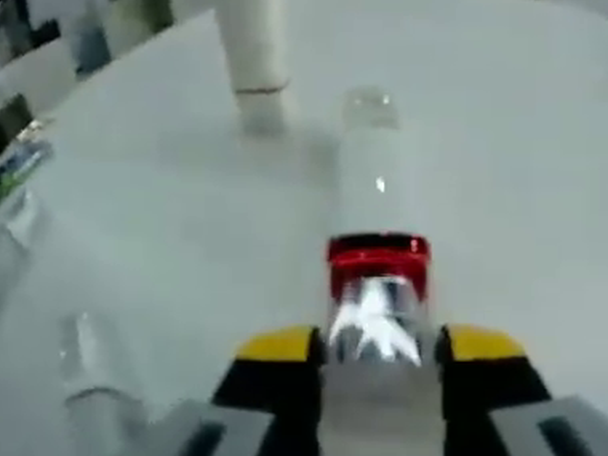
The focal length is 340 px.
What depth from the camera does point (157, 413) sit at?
0.118 m

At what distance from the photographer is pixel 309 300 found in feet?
0.473

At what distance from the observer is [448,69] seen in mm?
276

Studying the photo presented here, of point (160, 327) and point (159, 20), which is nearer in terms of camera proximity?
point (160, 327)

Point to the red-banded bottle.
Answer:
(375,218)

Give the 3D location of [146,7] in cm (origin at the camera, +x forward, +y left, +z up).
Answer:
(268.9, 182.3, 215.7)

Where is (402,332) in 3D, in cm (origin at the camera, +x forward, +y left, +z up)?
(8.9, -2.6, -3.0)

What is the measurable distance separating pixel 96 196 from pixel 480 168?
273mm

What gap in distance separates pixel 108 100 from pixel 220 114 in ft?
0.732

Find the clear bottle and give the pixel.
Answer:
[96, 384]

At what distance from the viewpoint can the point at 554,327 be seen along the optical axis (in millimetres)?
108

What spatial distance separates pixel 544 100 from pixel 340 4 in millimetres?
468

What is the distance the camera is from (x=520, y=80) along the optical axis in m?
0.249

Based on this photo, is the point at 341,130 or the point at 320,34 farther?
the point at 320,34

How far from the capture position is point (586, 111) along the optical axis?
0.665ft

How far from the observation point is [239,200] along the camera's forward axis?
19.4 centimetres

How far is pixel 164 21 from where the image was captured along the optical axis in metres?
2.936

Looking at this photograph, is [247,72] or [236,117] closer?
[247,72]

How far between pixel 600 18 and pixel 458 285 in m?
0.961
